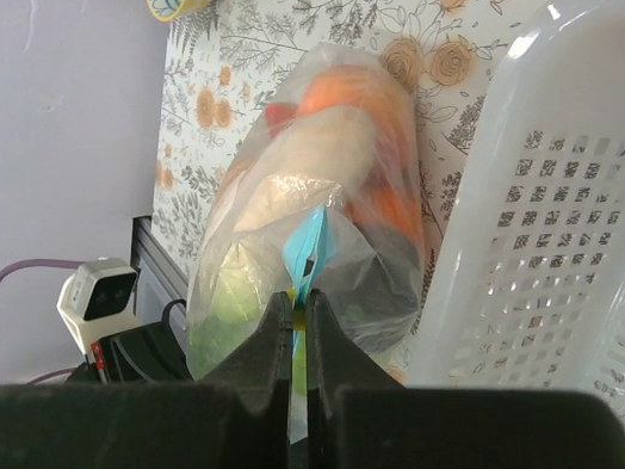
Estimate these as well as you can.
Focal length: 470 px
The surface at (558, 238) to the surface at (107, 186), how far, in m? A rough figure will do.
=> 0.63 m
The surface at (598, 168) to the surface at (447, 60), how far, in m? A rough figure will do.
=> 0.13 m
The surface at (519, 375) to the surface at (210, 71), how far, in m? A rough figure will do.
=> 0.43 m
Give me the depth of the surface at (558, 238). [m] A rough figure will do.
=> 0.20 m, roughly.
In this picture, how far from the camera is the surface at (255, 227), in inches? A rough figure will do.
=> Roughly 7 in.
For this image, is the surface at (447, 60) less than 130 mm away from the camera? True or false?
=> false
